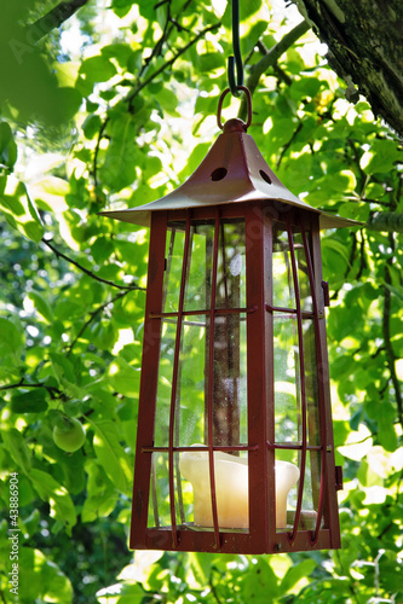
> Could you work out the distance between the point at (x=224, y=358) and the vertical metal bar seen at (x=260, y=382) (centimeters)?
approximately 5 cm
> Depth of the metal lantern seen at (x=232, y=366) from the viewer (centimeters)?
approximately 76 cm
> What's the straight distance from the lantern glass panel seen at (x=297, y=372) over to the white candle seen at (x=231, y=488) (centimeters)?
approximately 10 cm
